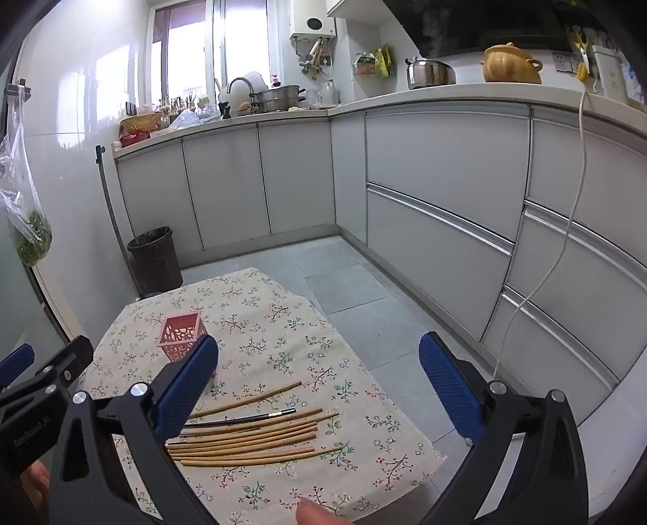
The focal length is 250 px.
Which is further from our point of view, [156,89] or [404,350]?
[156,89]

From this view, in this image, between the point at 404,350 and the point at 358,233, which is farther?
the point at 358,233

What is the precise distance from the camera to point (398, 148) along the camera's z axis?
0.787m

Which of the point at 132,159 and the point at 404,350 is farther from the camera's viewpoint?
the point at 132,159

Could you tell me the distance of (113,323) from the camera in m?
0.539

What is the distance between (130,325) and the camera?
505 millimetres

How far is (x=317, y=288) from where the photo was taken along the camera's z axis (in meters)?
1.105

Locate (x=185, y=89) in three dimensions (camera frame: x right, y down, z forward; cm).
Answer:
(-103.9, -138.3, 135.5)

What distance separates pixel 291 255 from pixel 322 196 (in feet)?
1.276

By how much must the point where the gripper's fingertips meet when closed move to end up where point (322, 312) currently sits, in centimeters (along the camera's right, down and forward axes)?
(1.0, 13.9, 83.0)

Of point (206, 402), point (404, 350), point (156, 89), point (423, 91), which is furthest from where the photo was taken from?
point (156, 89)

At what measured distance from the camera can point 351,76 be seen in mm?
1322

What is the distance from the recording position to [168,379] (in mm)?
71

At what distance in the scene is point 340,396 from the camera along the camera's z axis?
1.170 feet

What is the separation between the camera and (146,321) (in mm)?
525

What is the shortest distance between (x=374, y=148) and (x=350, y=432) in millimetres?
979

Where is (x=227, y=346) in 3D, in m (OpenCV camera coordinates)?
(-0.186, 0.162, 0.468)

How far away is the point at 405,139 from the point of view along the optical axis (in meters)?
0.732

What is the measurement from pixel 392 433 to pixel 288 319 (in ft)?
1.076

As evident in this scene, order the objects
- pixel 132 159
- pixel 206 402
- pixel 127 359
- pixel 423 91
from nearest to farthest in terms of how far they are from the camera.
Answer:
pixel 206 402
pixel 127 359
pixel 423 91
pixel 132 159

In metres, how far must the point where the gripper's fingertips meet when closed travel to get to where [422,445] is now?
0.299

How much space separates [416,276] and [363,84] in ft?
4.524

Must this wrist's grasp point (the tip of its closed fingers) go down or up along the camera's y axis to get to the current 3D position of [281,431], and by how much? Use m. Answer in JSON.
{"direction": "down", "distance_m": 0.205}

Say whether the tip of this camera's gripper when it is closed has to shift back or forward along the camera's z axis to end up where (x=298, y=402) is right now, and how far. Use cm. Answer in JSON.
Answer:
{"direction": "forward", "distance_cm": 22.4}

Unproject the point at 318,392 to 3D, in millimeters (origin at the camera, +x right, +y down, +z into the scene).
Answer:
(-1, 203, 368)

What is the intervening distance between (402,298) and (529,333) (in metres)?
0.584

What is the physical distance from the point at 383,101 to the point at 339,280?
0.789 metres
